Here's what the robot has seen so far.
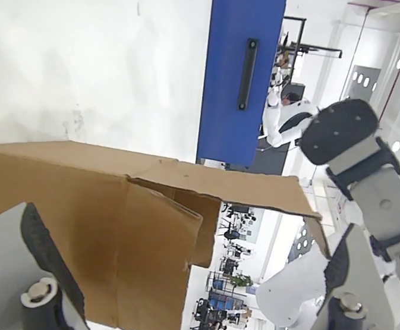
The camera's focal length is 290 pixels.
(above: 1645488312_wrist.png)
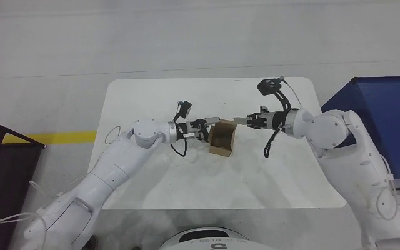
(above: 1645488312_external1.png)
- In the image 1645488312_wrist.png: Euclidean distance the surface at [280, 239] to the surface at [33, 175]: 701 centimeters
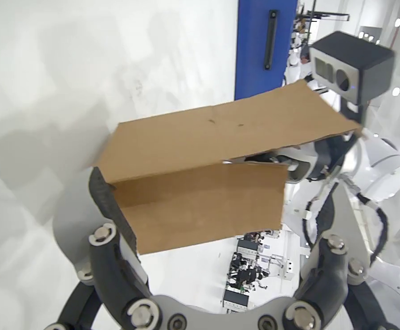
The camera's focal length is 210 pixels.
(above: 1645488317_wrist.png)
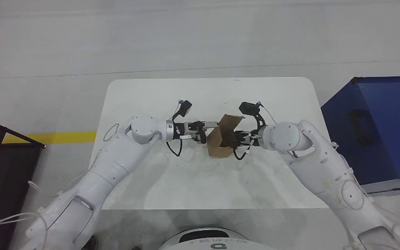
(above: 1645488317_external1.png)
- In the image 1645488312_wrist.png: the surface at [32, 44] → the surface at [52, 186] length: 9 centimeters
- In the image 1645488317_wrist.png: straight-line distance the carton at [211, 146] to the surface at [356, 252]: 9 centimeters
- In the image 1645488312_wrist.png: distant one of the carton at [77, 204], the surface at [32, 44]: the surface at [32, 44]
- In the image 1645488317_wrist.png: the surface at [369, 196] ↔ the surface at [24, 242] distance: 31 centimeters
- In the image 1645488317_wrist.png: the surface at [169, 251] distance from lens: 36 centimeters
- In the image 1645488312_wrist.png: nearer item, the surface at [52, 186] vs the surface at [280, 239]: the surface at [52, 186]
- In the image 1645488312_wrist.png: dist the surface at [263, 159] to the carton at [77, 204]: 596 centimeters
